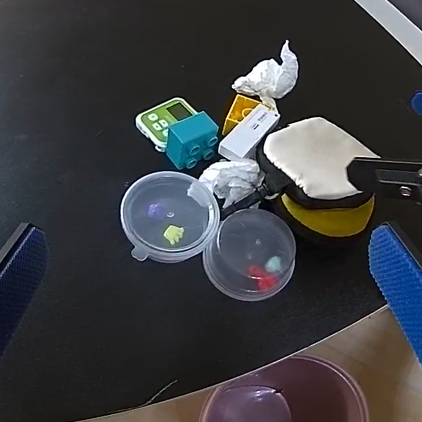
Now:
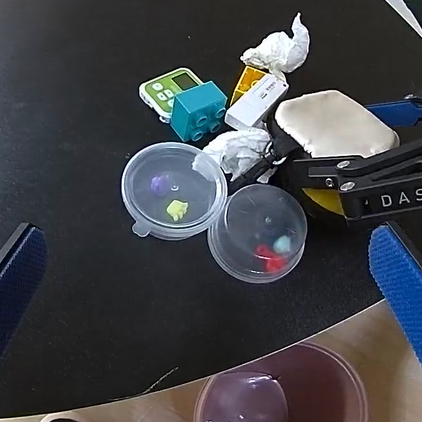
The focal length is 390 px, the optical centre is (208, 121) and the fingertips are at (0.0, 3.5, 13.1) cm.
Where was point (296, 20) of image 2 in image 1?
[285, 47]
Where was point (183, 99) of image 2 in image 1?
[177, 130]
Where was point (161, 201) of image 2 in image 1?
[158, 226]
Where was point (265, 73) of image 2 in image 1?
[256, 102]
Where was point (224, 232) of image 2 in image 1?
[218, 254]
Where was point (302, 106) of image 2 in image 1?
[291, 135]
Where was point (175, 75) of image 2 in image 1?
[170, 105]
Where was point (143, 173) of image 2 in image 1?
[141, 200]
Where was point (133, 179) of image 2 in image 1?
[131, 206]
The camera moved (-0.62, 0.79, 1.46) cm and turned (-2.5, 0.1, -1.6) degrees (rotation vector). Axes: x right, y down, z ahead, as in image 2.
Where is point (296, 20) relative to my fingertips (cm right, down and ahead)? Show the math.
Match in image 1: (285, 47)
Lens distortion: too large to triangulate
Estimated depth ≈ 32.2 cm
Right of the camera ≈ 7.6 cm
Down from the camera ≈ -8.7 cm
From the fingertips = (right, down, depth) − fingertips = (7.6, -8.7, 32.2) − (0.0, 3.5, 13.1) = (7.6, -12.2, 19.1) cm
Is that point where the fingertips would close? no
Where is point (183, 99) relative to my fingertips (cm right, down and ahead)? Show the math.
Match in image 1: (177, 130)
Lens distortion: small
With the camera's turn undone = (177, 130) rotated by (2.5, -0.1, 1.6) degrees = (176, 112)
Disparity in y = 112 − 99 = 13 px
Pixels from centre = 112 − 121 = -9 px
Depth = (focal length × move down − pixels from centre × move ahead) / disparity = (390 × 0.79 − (-9) × 1.46) / 13 = (308.1 − (-13.14)) / 13 = 321.24 / 13 = 24.7 cm
Right of the camera = (x − centre x) × depth / focal length = (183 − 208) × 24.7 / 390 = -1.6 cm
Down from the camera = (y − centre y) × depth / focal length = (99 − 121) × 24.7 / 390 = -1.4 cm
From the fingertips = (right, down, depth) − fingertips = (-1.6, -1.4, 24.7) − (0.0, 3.5, 13.1) = (-1.6, -4.9, 11.6) cm
Is that point where the fingertips would close? no
